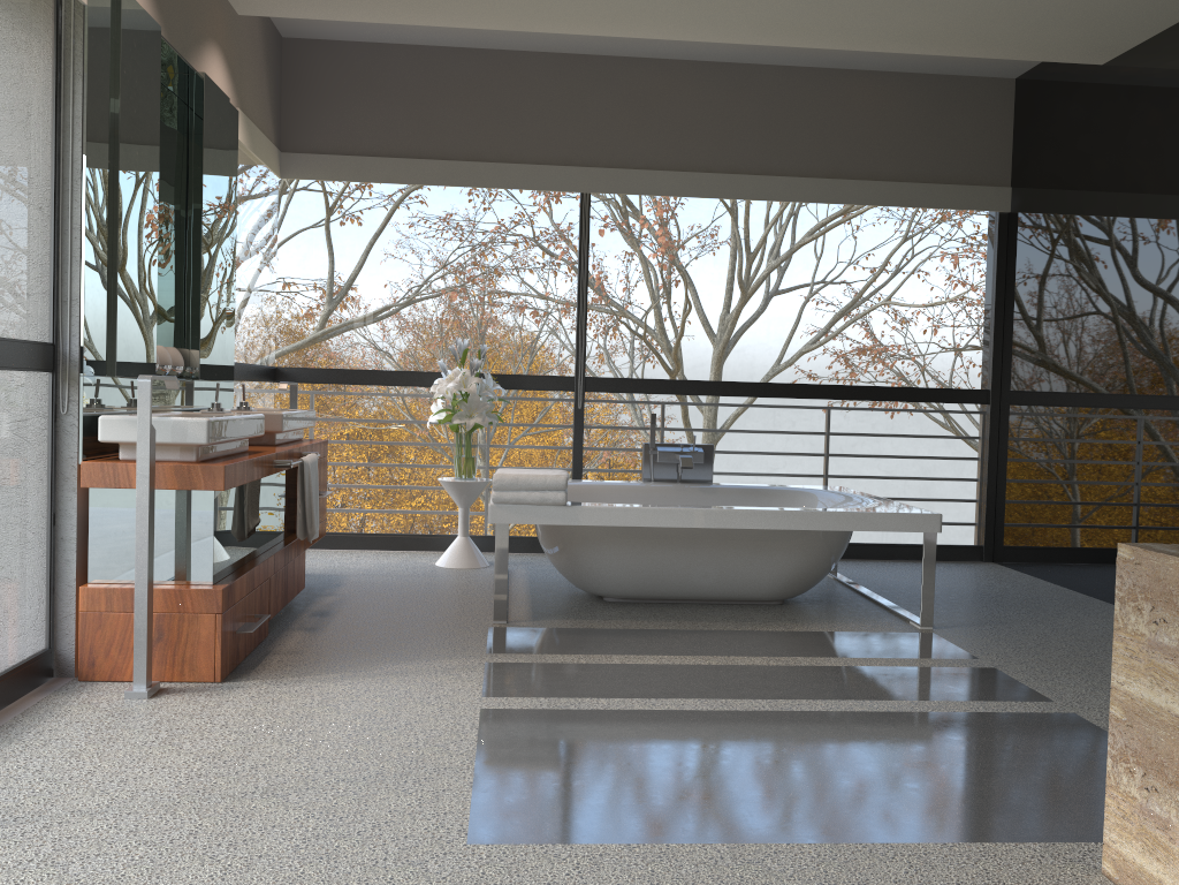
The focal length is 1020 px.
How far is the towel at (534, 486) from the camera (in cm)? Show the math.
Endpoints: (491, 485), (567, 487)
True span ≈ 32.5 cm
Span in pixels = √((567 - 491)² + (487 - 485)²) = 76 px
Depth = focal length · true span / span in pixels = 1020 · 32.5 / 76 = 436.2 cm
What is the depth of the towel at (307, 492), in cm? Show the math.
Endpoints: (312, 452), (310, 544)
True span ≈ 38.5 cm
Span in pixels = √((312 - 310)² + (544 - 452)²) = 92 px
Depth = focal length · true span / span in pixels = 1020 · 38.5 / 92 = 426.8 cm
